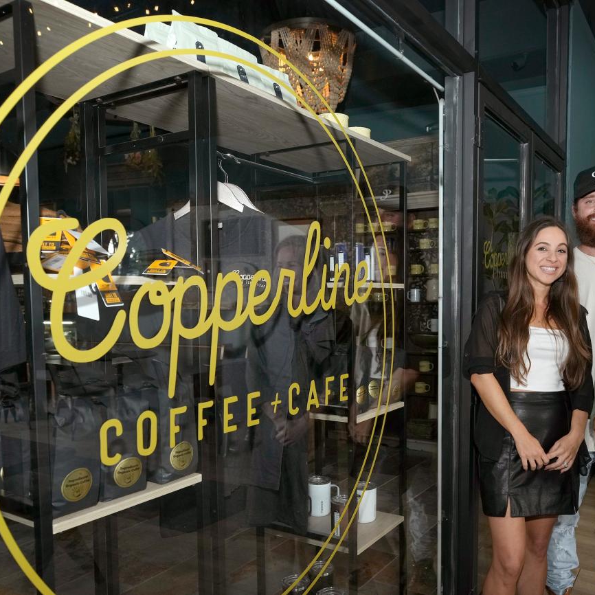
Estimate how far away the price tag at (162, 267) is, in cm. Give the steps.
Edges: (142, 273), (177, 261)
Real span ≈ 6.9 cm
Span in the image = √((177 - 142)² + (273 - 261)²) = 37 px
Focal length ≈ 570 px
Distance from the camera = focal length × real span / span in the image = 570 × 6.9 / 37 = 106.3 cm
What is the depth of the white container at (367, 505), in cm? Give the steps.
Edges: (366, 481), (366, 523)
Real span ≈ 13.7 cm
Span in the image = 523 - 481 = 42 px
Distance from the camera = focal length × real span / span in the image = 570 × 13.7 / 42 = 185.9 cm
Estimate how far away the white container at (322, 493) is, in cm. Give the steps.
Edges: (320, 475), (320, 517)
Real span ≈ 12.2 cm
Span in the image = 517 - 475 = 42 px
Distance from the camera = focal length × real span / span in the image = 570 × 12.2 / 42 = 165.6 cm
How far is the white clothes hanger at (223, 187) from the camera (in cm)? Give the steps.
Edges: (173, 216), (228, 178)
Real span ≈ 14.7 cm
Span in the image = √((228 - 173)² + (216 - 178)²) = 67 px
Distance from the camera = focal length × real span / span in the image = 570 × 14.7 / 67 = 125.1 cm
